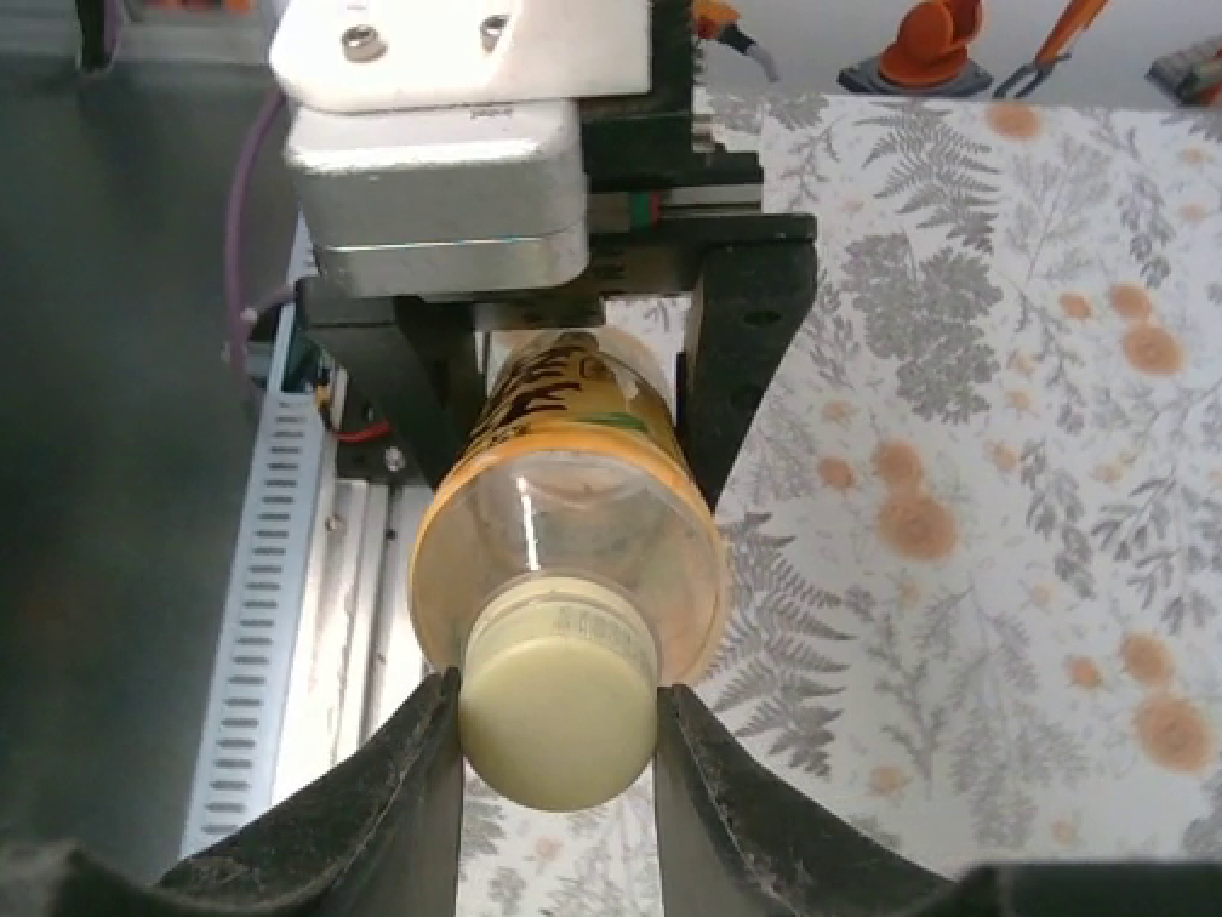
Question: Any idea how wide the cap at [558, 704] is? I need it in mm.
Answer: Best guess: 28 mm.

